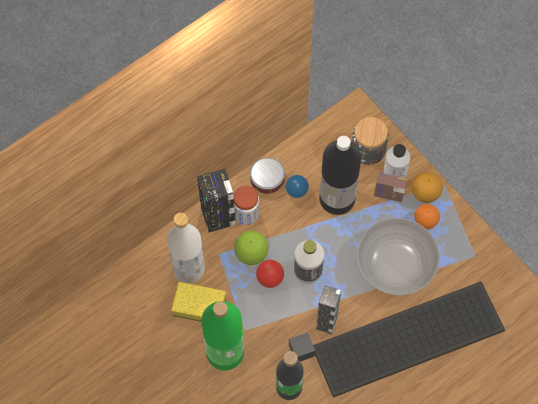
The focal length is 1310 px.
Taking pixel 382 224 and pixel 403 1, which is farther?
pixel 403 1

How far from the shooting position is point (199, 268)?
3065 millimetres

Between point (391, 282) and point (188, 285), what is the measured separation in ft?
1.574

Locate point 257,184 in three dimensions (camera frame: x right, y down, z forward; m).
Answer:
(-0.028, -0.042, 3.180)

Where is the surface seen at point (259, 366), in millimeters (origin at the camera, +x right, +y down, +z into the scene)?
(-22, 380, 3031)

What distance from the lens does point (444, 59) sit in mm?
4155

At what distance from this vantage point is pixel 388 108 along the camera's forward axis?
13.398 feet

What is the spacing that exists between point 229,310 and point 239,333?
8.4cm

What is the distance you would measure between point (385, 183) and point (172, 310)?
23.17 inches

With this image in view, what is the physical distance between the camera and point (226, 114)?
3.443m

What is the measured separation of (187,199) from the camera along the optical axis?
371.1 centimetres

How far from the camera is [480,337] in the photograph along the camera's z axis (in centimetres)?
304.4

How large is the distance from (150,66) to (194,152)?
1.862ft

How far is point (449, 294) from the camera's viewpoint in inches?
121.52

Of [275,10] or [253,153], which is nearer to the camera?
[275,10]

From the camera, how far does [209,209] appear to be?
3045 millimetres

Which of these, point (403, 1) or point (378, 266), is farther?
point (403, 1)
